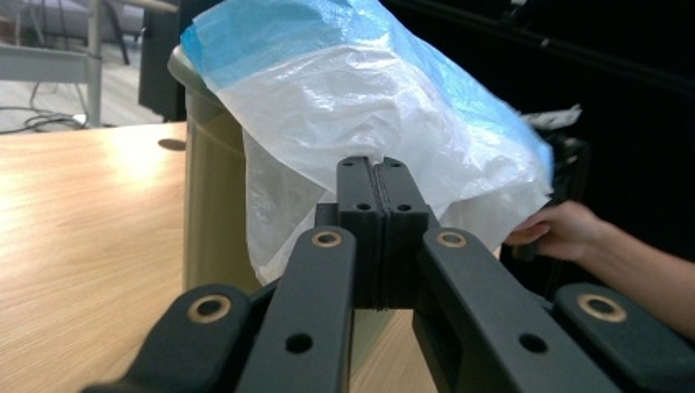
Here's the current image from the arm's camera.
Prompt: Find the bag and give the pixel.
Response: <369, 90>

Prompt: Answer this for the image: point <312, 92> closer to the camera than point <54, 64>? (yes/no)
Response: Yes.

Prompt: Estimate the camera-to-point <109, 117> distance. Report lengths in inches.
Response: Approx. 82.1 inches.

